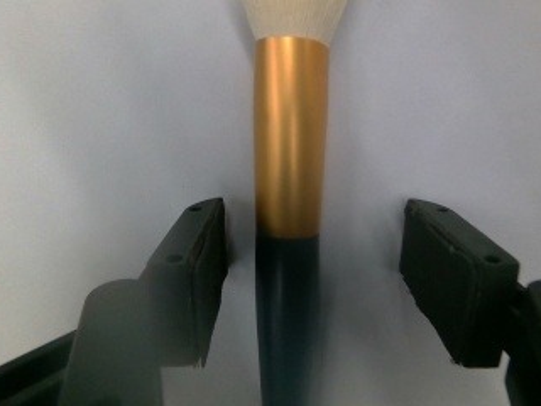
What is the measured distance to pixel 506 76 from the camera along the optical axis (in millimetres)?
97

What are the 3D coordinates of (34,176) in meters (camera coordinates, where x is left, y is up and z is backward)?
(0.067, 0.008, -0.107)

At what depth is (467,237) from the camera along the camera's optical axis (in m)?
0.072

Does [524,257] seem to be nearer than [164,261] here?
No

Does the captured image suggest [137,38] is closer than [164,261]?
No

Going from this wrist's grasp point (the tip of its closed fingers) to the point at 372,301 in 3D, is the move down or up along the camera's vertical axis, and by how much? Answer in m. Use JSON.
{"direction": "down", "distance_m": 0.023}

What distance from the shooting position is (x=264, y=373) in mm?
92

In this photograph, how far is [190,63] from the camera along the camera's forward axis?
0.100 metres

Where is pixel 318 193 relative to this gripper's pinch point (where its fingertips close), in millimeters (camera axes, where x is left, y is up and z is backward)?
(0, 9, 22)

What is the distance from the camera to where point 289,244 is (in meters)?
0.089

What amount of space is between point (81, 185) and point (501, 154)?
119mm

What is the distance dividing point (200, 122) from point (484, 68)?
79 millimetres

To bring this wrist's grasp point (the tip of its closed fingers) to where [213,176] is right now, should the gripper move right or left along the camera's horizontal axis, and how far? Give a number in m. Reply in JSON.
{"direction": "left", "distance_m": 0.028}

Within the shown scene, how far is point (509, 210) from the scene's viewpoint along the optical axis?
10.2cm

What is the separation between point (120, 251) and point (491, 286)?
0.094 m

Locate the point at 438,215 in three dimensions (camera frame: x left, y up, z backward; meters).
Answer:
(-0.038, -0.003, -0.081)

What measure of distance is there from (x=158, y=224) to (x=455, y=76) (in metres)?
0.092

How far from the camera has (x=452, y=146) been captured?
0.329 ft

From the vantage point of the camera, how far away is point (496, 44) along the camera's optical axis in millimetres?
96

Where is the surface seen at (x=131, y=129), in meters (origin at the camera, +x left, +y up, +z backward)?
(0.039, 0.021, -0.104)

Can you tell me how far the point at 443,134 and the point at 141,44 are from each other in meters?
0.086

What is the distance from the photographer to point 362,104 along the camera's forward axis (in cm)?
10.0

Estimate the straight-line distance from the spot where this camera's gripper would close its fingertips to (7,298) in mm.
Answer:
94

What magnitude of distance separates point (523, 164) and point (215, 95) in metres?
0.088
